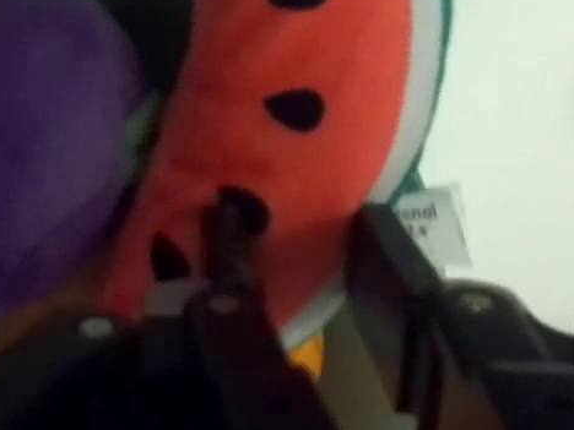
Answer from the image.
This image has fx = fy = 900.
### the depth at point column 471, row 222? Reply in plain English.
The camera is 316 millimeters from point column 471, row 222.

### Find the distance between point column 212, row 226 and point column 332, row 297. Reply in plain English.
I get 26 millimeters.

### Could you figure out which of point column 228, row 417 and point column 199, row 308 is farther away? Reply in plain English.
point column 199, row 308

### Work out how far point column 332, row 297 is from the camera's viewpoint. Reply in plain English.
Close to 167 millimeters.

